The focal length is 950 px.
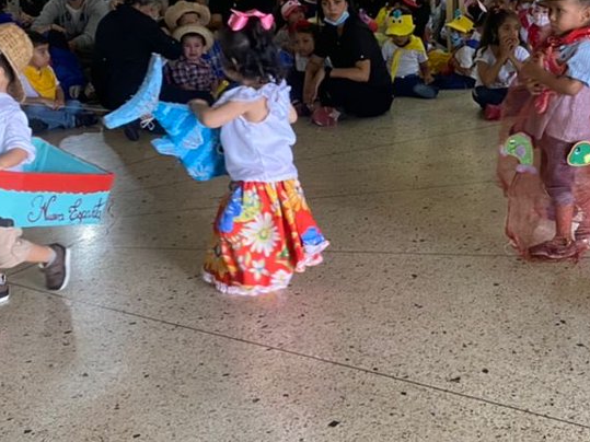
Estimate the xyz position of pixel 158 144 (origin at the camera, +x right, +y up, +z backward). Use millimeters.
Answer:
(-498, 285, -3599)

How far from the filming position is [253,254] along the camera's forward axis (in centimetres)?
368

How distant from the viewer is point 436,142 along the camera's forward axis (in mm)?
5952

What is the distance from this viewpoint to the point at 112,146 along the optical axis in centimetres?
658

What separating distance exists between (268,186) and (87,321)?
2.66ft

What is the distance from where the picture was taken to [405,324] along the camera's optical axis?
3.31 m

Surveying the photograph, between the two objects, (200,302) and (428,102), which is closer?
(200,302)

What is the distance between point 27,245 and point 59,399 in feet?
3.10

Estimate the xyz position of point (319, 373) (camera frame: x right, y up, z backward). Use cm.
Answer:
(8, -47, -301)

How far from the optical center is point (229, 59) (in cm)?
347

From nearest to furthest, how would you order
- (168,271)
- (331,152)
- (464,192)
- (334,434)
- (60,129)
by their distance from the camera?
1. (334,434)
2. (168,271)
3. (464,192)
4. (331,152)
5. (60,129)

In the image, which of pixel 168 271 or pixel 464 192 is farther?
pixel 464 192

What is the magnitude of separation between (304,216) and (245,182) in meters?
0.28

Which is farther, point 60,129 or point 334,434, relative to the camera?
point 60,129

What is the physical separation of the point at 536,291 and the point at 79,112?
15.6ft

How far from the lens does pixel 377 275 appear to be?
3783mm

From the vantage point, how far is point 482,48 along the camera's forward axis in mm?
6149

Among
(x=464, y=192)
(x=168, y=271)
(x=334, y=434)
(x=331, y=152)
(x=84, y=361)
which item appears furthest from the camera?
(x=331, y=152)

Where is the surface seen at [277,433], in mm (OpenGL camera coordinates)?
(-41, -582, -2696)

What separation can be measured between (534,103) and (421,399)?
145 cm

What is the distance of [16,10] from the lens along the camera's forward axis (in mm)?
9203

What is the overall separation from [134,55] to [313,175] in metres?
2.26

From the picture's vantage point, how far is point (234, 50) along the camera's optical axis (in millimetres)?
3437
